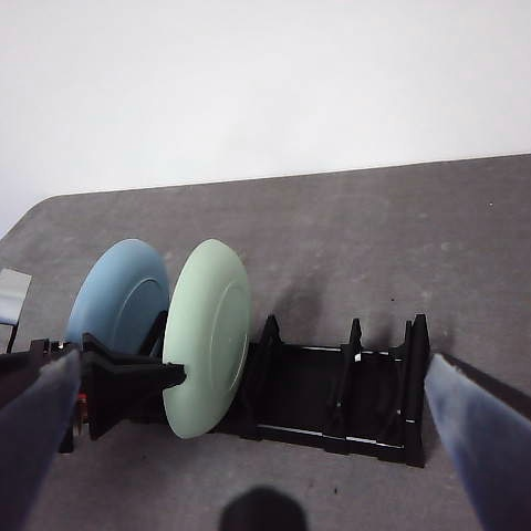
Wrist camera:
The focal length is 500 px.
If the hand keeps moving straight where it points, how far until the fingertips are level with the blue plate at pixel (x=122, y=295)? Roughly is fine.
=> 0.34 m
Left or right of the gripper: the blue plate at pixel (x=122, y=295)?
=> left
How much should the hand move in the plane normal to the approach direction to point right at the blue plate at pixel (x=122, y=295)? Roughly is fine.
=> 0.13 m to the left and 0.14 m down
